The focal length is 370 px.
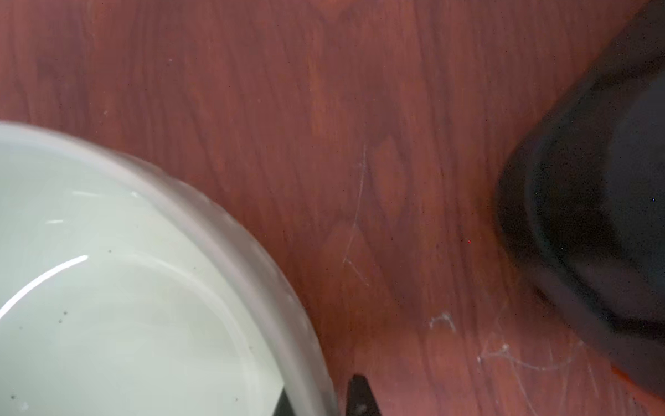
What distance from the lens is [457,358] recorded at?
0.13 m

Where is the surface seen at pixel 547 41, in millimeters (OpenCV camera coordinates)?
(77, -56, 132)

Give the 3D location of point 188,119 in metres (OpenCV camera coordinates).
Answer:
(-0.058, -0.034, 0.147)

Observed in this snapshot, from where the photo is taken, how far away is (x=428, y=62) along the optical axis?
0.14 m

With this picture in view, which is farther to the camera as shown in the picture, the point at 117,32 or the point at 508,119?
the point at 117,32

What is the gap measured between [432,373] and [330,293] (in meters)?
0.04

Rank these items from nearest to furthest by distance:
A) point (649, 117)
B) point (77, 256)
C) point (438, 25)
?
point (649, 117) → point (77, 256) → point (438, 25)

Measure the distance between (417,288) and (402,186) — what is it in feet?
0.11

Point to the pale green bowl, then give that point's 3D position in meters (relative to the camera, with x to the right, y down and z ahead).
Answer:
(45, 321), at (-0.092, 0.034, 0.119)

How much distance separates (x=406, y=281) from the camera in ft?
0.44

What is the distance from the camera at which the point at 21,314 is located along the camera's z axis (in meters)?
0.12

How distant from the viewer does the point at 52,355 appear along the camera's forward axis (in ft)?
0.40

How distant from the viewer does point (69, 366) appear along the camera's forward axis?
122 millimetres

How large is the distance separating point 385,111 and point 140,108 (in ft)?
0.33

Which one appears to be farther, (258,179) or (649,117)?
(258,179)

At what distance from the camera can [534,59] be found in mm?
133

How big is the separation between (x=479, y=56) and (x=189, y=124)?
11.4 centimetres

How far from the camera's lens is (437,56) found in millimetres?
137
